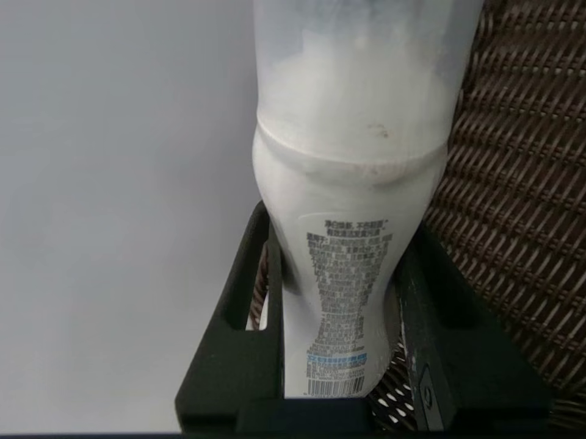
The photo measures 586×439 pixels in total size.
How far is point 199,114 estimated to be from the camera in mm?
193

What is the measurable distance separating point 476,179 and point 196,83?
16.3 centimetres

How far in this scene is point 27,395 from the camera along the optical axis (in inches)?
8.11

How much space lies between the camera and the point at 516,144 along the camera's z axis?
20.7 centimetres

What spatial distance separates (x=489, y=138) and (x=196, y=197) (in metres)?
0.17

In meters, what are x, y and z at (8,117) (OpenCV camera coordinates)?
(-0.112, -0.040, 0.156)

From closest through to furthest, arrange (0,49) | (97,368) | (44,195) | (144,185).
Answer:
(0,49)
(44,195)
(144,185)
(97,368)

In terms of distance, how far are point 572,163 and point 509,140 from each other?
36mm

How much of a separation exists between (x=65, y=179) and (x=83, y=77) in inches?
1.77

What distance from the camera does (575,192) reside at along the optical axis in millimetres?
183

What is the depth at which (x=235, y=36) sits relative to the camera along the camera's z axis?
0.19 m

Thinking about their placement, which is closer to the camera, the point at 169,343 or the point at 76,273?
the point at 76,273

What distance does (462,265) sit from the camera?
8.89 inches

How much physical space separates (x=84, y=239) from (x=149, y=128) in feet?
0.20

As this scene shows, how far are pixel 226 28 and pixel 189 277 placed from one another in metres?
0.13

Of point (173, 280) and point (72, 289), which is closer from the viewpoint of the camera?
point (72, 289)

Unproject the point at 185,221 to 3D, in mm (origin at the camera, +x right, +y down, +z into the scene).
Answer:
(-57, 1, 213)

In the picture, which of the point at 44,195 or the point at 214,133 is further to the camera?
the point at 214,133

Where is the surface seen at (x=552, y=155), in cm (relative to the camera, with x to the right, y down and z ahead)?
(13.0, -3.2, 19.2)

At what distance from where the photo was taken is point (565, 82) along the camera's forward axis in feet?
0.62

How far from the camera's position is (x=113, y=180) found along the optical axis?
0.19m

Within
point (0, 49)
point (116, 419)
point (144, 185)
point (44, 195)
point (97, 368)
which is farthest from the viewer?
point (116, 419)

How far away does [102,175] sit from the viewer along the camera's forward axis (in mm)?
183
